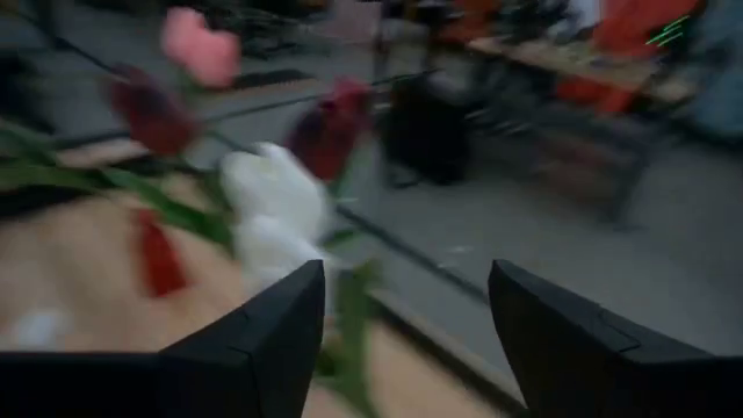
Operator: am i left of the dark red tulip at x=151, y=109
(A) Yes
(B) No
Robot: B
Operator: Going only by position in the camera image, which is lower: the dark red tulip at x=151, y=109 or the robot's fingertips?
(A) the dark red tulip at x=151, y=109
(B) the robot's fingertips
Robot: B
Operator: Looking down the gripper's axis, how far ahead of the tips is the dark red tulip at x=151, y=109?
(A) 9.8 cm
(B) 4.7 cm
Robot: A
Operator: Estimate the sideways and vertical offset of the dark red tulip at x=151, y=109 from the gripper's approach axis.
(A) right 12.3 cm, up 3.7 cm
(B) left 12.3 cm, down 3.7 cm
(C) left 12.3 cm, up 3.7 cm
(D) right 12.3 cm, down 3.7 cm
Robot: C
